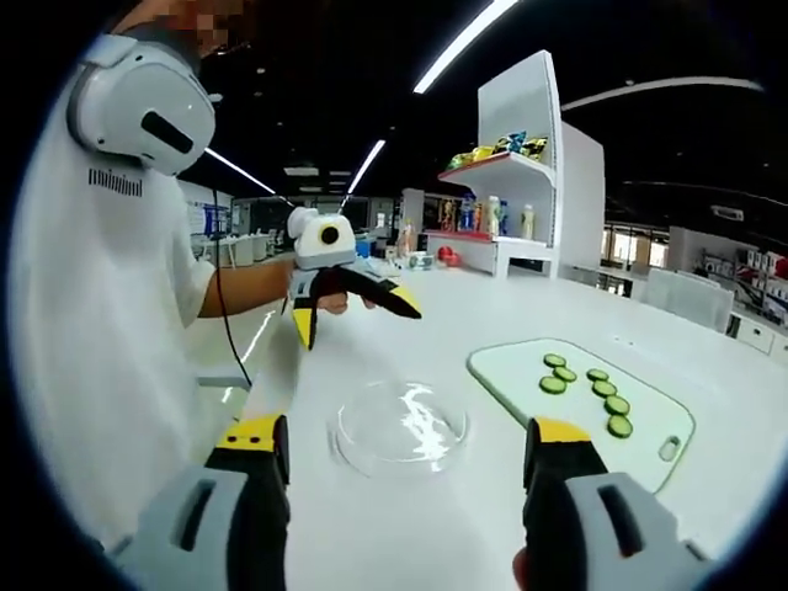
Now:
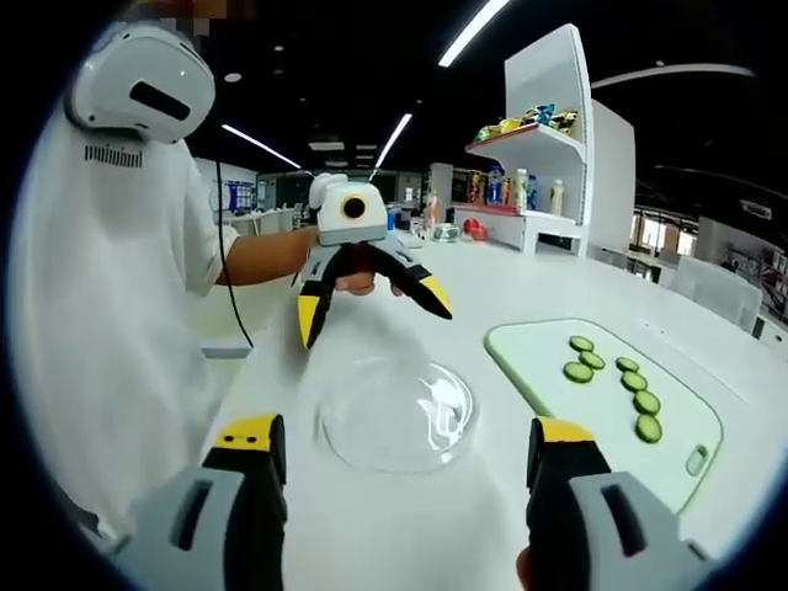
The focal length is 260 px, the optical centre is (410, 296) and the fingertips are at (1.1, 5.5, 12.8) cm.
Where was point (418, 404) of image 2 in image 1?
[409, 420]
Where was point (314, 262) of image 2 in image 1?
[299, 283]
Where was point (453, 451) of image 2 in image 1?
[444, 461]
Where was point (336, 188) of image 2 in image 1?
[314, 220]
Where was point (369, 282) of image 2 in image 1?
[344, 301]
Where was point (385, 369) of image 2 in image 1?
[378, 392]
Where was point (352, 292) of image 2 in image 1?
[331, 311]
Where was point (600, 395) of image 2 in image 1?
[573, 403]
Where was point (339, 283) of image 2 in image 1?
[321, 302]
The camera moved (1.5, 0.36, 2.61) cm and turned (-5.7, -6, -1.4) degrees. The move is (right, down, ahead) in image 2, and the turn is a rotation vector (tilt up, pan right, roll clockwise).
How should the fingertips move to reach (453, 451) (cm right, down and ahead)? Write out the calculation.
Same point in image 1: (444, 461)
Lens distortion: too large to triangulate
Estimated depth: about 14.2 cm
Right of the camera: about 2.7 cm
Down from the camera: about 9.8 cm
Offset = (right, down, depth) - fingertips = (2.7, 9.8, 14.2) - (1.1, 5.5, 12.8) = (1.6, 4.3, 1.4) cm
Between the fingers? no
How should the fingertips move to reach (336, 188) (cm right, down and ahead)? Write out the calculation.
Same point in image 1: (314, 220)
Lens distortion: too large to triangulate
Estimated depth: about 24.4 cm
Right of the camera: about -7.6 cm
Down from the camera: about -11.0 cm
Offset = (right, down, depth) - fingertips = (-7.6, -11.0, 24.4) - (1.1, 5.5, 12.8) = (-8.7, -16.5, 11.6) cm
Between the fingers? no
